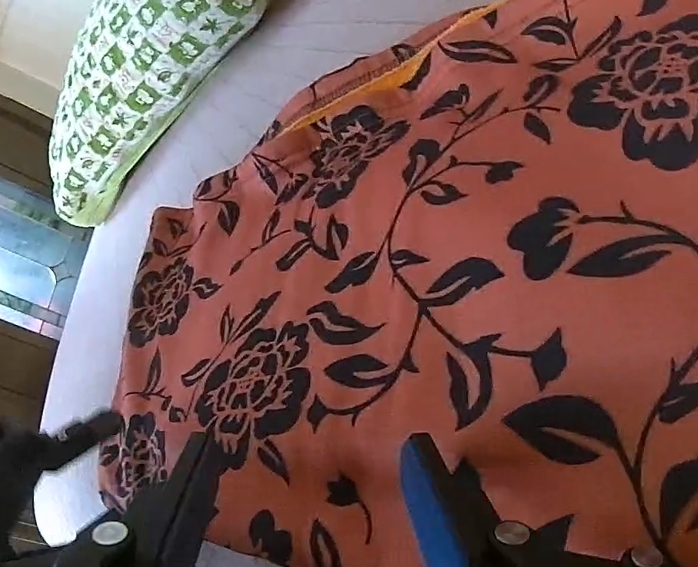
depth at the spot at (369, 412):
0.157 meters.
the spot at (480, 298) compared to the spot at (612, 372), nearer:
The spot at (612, 372).
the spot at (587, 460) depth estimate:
0.099 meters.
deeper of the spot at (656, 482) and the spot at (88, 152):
The spot at (88, 152).
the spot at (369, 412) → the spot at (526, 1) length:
0.198 meters.
